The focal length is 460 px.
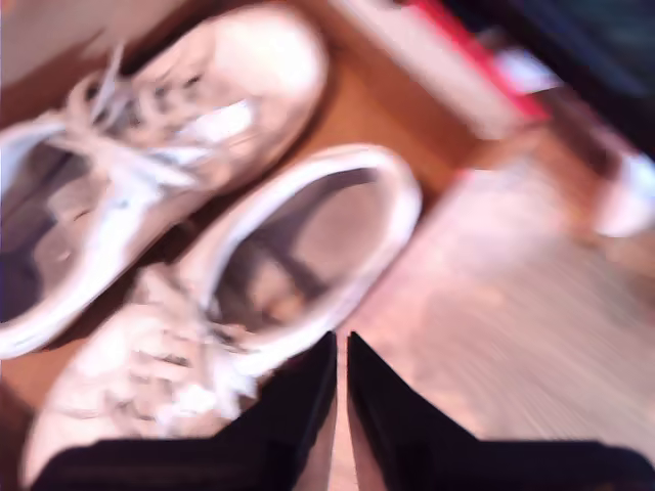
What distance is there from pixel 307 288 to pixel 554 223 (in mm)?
181

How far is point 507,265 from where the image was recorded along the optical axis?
0.326 meters

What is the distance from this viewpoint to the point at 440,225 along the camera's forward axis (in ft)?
1.071

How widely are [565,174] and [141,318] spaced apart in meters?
0.297

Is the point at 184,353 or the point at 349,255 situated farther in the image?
the point at 349,255

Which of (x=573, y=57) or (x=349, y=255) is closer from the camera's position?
(x=573, y=57)

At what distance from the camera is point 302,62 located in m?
0.285

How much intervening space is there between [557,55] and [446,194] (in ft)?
0.423

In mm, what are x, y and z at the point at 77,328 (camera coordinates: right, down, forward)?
(-164, 53, 299)

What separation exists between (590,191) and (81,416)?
358 mm

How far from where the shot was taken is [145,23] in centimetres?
28.2

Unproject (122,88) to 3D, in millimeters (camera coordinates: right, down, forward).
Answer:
(-109, -82, 243)

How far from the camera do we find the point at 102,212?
0.229 metres

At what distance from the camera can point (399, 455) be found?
0.230 feet

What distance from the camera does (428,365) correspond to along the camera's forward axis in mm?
313

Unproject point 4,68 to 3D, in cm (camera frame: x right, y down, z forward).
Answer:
(-16.3, -8.8, 23.1)

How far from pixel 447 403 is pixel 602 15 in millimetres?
235

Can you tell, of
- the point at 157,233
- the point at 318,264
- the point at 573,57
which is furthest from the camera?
the point at 318,264

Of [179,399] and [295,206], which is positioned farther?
[295,206]

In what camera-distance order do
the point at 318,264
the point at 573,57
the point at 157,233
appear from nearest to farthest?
the point at 573,57 → the point at 157,233 → the point at 318,264

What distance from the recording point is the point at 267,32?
0.907 ft

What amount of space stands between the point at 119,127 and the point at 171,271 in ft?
0.254

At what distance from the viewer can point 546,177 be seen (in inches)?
13.27
